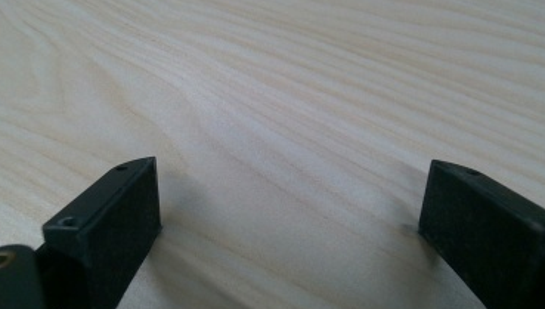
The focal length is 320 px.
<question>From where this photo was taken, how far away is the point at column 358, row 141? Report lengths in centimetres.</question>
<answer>11.6 cm</answer>
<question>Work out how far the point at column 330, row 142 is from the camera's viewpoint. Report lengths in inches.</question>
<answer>4.6 in</answer>
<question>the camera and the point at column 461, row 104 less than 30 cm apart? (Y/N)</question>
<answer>Y</answer>
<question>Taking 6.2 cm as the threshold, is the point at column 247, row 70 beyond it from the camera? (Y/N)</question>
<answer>Y</answer>
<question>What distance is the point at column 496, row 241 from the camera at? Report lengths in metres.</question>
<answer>0.066 m</answer>
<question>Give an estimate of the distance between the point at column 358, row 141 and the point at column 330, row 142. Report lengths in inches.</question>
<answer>0.4 in</answer>
